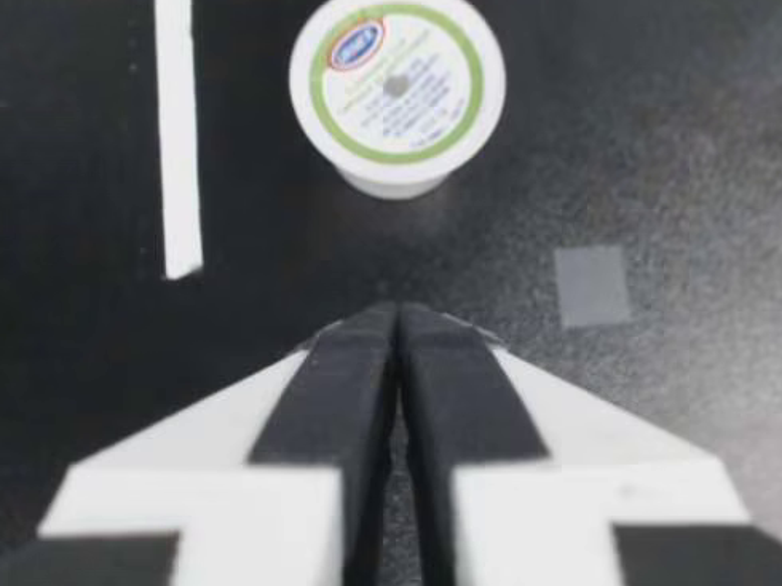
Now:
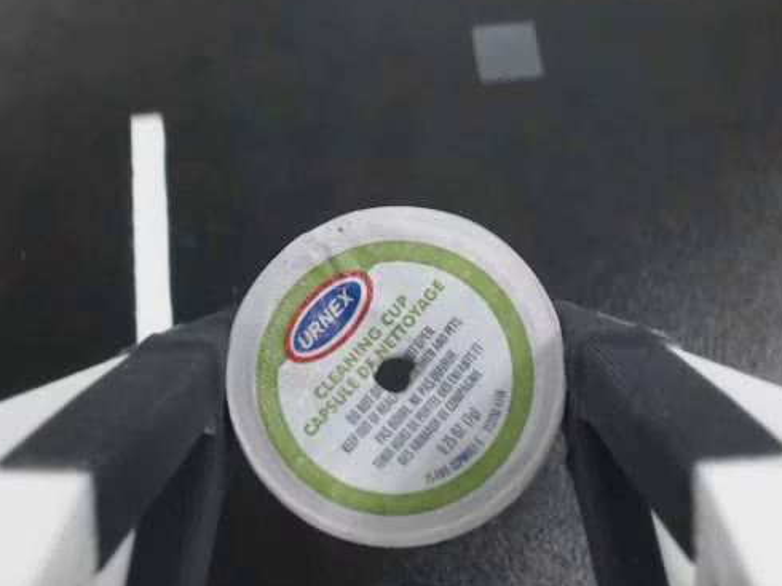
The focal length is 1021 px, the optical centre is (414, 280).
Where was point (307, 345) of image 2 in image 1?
moved
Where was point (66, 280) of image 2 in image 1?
out of view
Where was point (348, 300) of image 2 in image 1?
moved
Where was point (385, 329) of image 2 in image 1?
moved
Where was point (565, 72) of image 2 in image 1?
out of view
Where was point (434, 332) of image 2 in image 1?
moved
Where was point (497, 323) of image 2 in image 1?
moved
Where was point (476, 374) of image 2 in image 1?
moved
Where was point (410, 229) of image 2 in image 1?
moved
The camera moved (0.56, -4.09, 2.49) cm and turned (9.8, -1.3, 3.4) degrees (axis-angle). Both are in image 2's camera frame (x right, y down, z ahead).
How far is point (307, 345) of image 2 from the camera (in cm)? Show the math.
Match in image 1: it moved, so can't triangulate
Depth: about 11.4 cm
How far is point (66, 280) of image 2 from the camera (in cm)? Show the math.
Match in image 1: out of view, so can't triangulate
Depth: about 25.7 cm
